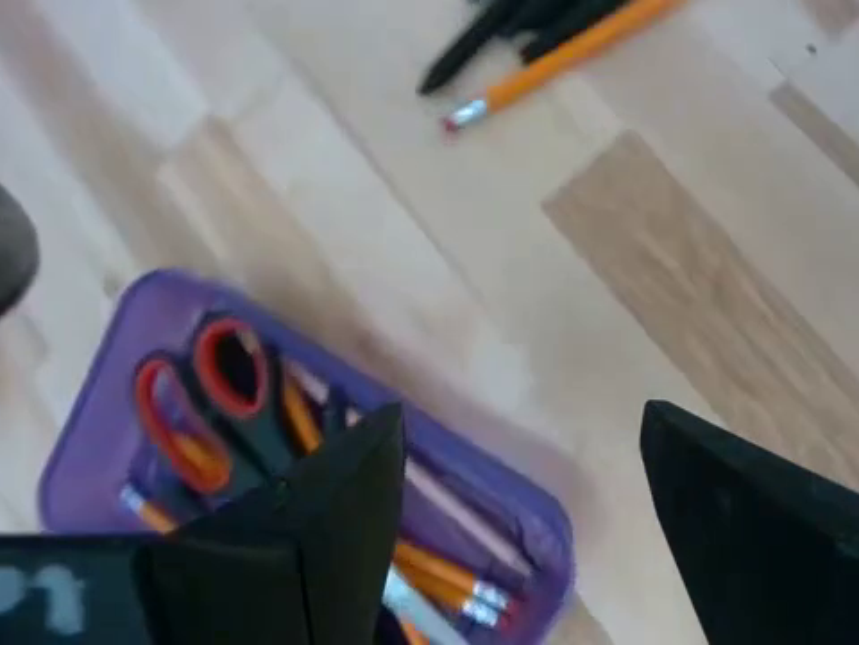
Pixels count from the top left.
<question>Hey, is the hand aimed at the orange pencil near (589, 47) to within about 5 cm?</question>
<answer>No</answer>
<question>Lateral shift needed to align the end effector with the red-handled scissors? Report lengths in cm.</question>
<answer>Left 11.7 cm</answer>
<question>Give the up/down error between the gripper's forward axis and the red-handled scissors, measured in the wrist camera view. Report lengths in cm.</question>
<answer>Down 7.3 cm</answer>
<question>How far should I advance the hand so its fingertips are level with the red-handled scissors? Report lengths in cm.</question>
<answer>11.6 cm</answer>
